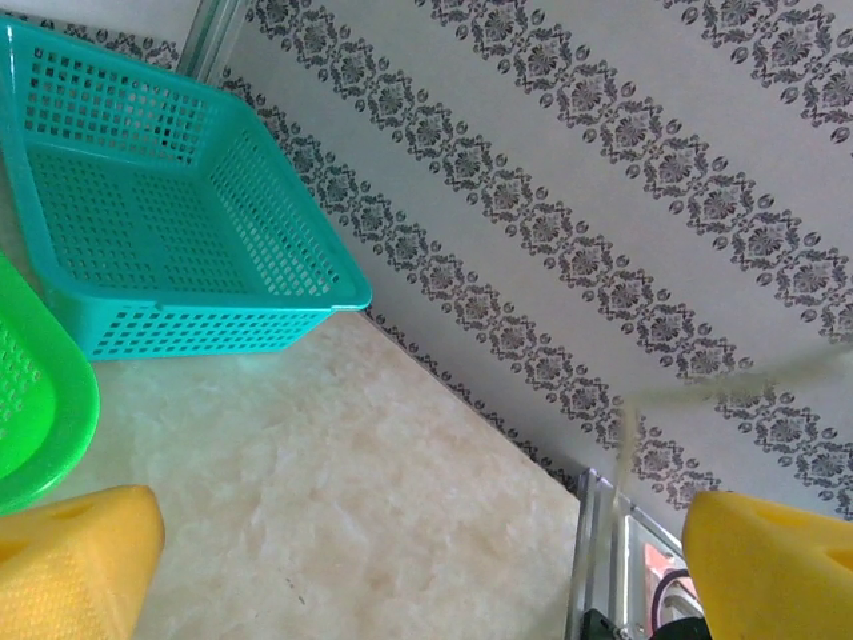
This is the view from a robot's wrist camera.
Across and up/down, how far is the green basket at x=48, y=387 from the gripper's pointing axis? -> 19.3 centimetres to the left and 7.5 centimetres down
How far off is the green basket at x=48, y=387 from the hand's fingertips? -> 25.9 centimetres
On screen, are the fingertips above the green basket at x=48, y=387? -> no
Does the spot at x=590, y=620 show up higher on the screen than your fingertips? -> no
